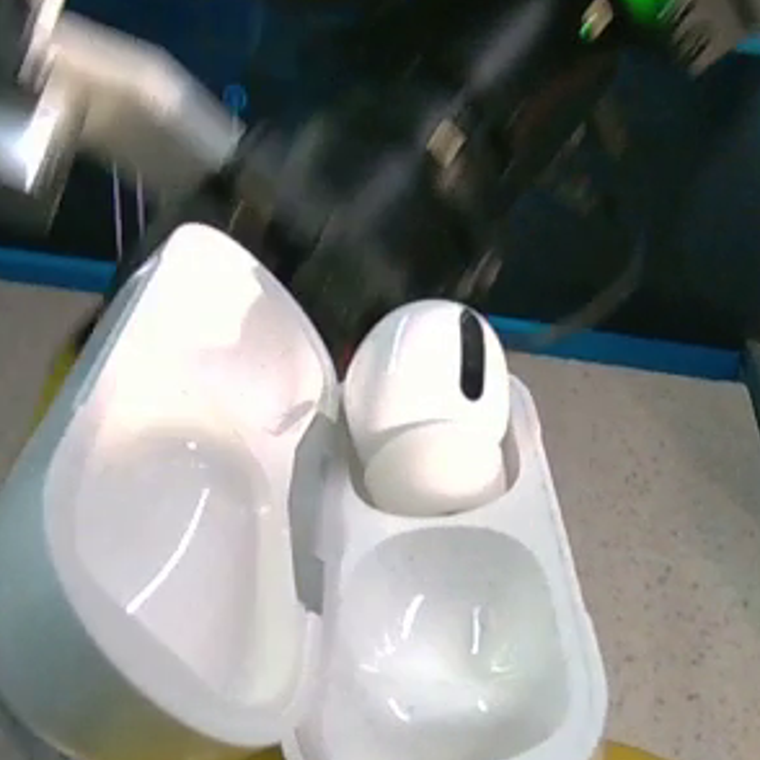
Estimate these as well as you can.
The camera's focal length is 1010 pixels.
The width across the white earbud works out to 0.5 in.
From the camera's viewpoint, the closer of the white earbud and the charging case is the charging case.
